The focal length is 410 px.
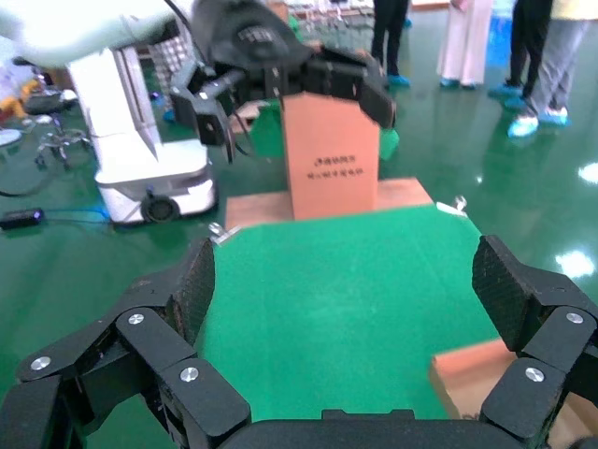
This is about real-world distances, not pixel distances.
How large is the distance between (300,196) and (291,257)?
1.670 ft

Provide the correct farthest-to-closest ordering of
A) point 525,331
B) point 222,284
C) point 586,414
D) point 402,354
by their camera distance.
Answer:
point 222,284 > point 402,354 > point 586,414 > point 525,331

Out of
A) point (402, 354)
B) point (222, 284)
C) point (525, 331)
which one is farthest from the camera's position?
point (222, 284)

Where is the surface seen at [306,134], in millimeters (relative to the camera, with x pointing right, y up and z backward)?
(22, 271, -1232)

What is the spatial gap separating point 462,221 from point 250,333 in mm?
548

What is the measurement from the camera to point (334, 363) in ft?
2.098

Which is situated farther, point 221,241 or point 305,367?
point 221,241

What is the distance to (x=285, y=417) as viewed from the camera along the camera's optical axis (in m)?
0.571

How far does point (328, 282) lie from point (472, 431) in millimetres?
737

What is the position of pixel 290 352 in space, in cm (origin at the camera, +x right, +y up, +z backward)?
(-1.4, -20.9, -66.6)

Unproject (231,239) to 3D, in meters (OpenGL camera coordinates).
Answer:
(-0.154, -0.035, -0.939)

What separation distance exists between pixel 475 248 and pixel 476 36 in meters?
2.594

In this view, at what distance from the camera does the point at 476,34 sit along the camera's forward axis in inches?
111.66

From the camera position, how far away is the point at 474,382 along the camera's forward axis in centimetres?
58.5

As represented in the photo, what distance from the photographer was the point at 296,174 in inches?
51.44

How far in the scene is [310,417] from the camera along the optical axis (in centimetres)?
56.7

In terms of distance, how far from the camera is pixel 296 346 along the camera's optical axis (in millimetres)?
674

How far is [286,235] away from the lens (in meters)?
0.936

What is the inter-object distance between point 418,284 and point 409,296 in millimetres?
37

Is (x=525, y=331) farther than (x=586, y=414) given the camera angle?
No

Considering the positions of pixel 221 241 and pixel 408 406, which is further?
pixel 221 241

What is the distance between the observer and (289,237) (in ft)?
3.054

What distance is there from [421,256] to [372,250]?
104 millimetres
